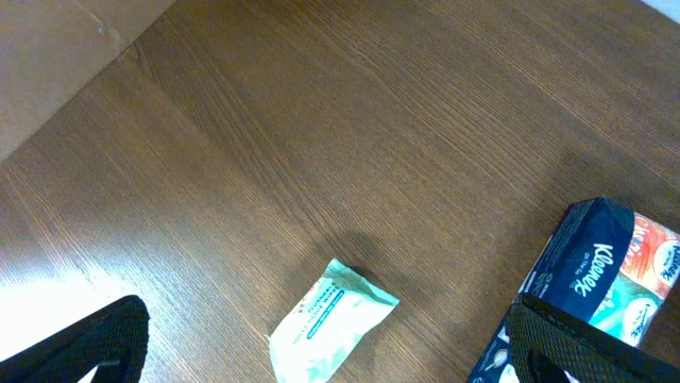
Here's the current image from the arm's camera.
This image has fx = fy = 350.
Q: i need the depth for the point at (517,315)
A: 3.0 inches
Q: i need the depth for the point at (349,314)
A: 11.3 inches
Q: i need the depth for the point at (346,200)
A: 13.9 inches
